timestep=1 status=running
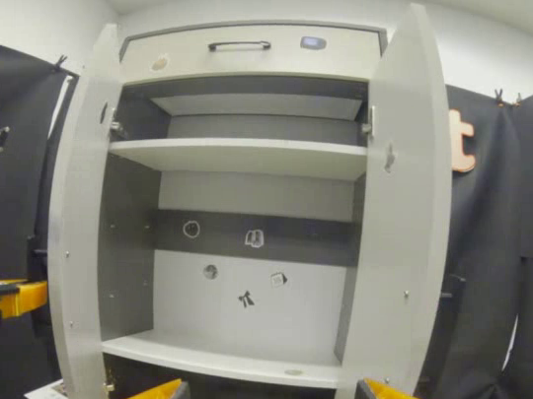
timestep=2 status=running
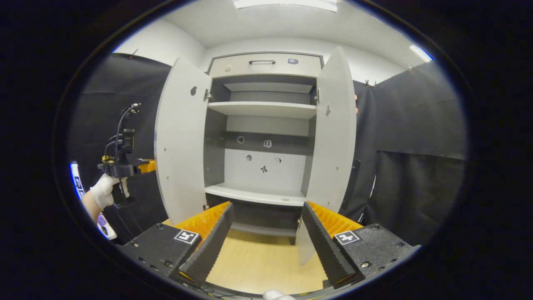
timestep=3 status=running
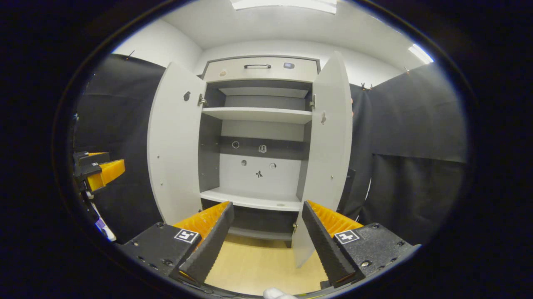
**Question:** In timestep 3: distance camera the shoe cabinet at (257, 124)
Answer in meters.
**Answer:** 0.758m

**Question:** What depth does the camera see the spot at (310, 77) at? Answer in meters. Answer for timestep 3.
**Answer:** 0.443m

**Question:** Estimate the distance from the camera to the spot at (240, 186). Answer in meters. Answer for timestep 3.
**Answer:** 0.799m

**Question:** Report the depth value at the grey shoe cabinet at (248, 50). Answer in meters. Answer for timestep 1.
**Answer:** 0.545m

